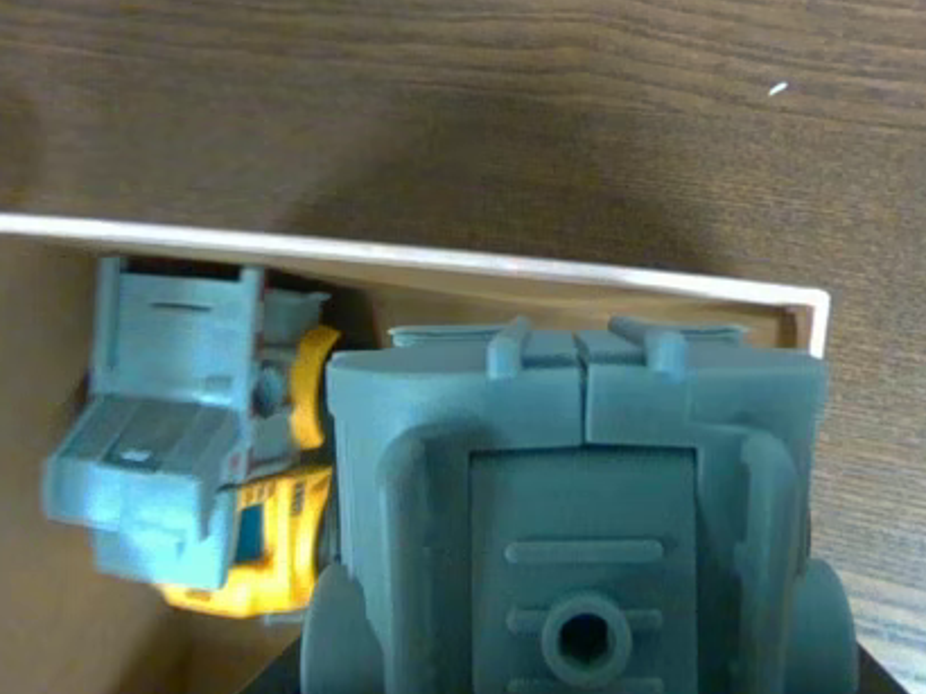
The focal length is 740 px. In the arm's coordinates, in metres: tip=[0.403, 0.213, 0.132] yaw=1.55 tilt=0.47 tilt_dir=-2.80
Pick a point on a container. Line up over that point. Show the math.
Container: pixel (53, 677)
Spot straight below the gripper: (545, 642)
Gap right in the picture ≈ -0.145 m
Gap up in the picture ≈ -0.046 m
Picture right, in the arm's axes = (cos(yaw), sin(yaw)) = (cos(1.55), sin(1.55)) = (0.021, 1.000)
Picture up, in the arm's axes = (-sin(yaw), cos(yaw)) = (-1.000, 0.021)
Move = gap right × picture right + gap up × picture up = -0.145 × (0.021, 1.000) + (-0.046) × (-1.000, 0.021) = (0.043, -0.146) m
Goal = tip + move = (0.403, 0.213) + (0.043, -0.146) = (0.446, 0.067) m
Distance to move = √(0.043² + (-0.146)²) = 0.152 m
Lined up already (within 0.02 m)? 0.152 ≥ 0.02, so no
